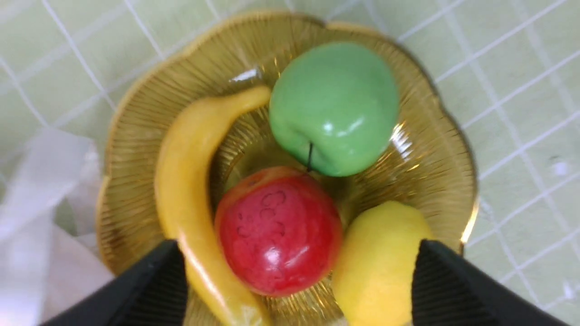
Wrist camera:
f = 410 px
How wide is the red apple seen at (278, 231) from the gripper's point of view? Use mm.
72 mm.

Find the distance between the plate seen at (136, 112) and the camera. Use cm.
25.8 cm.

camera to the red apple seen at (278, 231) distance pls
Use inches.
8.7 in.

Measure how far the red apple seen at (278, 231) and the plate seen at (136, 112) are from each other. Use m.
0.120 m.

